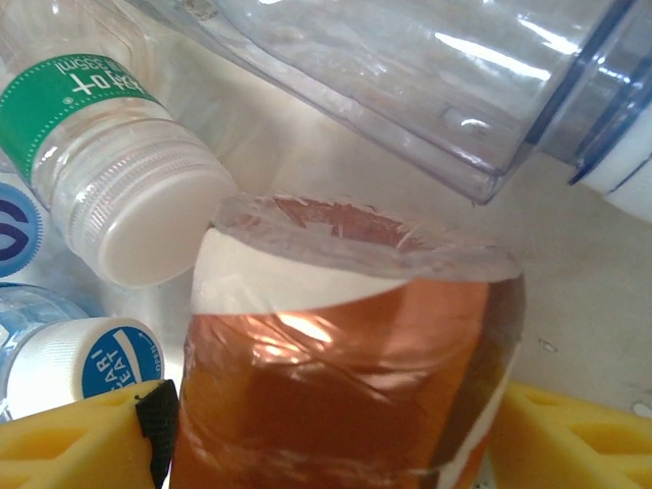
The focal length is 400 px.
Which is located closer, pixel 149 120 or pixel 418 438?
pixel 418 438

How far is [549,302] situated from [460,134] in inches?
1.81

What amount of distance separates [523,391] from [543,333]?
1.9 centimetres

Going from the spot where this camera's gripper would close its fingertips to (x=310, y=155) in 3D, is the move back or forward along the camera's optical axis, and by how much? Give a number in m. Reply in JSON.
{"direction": "forward", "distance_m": 0.023}

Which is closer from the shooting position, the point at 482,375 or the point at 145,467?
the point at 482,375

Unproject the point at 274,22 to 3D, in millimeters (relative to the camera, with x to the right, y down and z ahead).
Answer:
(-16, -68, 120)

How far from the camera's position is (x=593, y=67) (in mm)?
54

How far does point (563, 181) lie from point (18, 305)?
0.151 metres

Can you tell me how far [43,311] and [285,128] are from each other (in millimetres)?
91

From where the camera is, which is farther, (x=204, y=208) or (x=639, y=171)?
(x=204, y=208)

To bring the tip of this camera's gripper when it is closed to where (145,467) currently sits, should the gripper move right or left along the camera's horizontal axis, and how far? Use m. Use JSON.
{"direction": "left", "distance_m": 0.037}

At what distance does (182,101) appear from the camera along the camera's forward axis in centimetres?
13.3

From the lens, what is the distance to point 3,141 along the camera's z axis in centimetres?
9.4

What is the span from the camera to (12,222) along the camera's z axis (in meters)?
0.129

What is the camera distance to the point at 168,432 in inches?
3.44

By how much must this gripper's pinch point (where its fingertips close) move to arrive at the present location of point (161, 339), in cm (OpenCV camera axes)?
(-5.7, -0.4, 4.4)

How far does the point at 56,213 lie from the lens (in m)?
0.088

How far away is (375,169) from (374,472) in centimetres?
7.8

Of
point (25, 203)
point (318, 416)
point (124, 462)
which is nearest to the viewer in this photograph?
point (318, 416)

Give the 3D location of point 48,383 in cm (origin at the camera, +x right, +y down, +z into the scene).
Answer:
(-6.4, 3.1, 9.2)

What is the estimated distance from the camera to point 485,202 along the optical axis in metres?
0.099

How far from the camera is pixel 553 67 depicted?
0.093 m

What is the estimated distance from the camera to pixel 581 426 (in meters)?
0.069

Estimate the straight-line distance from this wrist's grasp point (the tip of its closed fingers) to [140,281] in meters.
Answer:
0.054

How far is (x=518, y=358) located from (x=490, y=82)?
68 millimetres

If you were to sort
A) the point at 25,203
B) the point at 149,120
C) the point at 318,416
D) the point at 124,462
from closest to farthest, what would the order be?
the point at 318,416
the point at 124,462
the point at 149,120
the point at 25,203

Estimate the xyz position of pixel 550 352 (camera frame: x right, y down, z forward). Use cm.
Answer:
(5.3, 2.5, 9.4)
